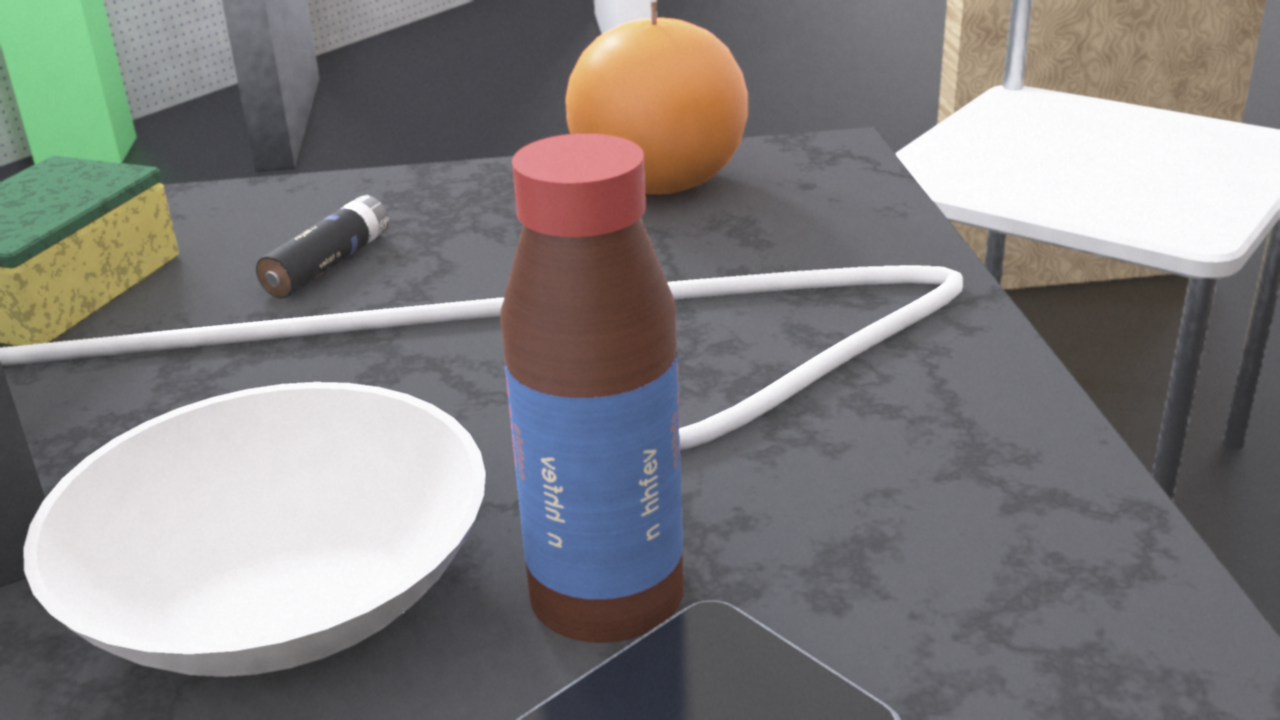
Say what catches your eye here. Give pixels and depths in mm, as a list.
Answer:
- battery [321,246]: 535 mm
- bowl [256,527]: 391 mm

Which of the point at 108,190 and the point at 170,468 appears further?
the point at 108,190

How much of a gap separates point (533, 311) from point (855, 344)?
19.0 centimetres

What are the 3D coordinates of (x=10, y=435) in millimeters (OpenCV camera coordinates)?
(-171, 21, 361)

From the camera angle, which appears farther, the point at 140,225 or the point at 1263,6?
the point at 1263,6

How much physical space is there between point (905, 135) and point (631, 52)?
2518mm

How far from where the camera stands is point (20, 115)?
9.957 feet

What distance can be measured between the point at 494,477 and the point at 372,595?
0.07 metres

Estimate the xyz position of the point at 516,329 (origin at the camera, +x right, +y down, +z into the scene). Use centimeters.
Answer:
(-2.9, -0.7, 31.1)

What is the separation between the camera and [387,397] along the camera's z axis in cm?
39.9

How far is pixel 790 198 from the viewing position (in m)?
0.59

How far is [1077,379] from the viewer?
6.744ft

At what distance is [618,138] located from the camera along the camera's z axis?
312 millimetres

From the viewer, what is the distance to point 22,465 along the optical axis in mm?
366

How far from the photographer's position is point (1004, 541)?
0.38 metres

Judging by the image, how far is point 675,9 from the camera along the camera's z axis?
12.907ft

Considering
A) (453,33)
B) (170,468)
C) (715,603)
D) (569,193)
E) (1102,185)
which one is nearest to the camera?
(569,193)

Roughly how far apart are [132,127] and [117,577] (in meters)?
3.02
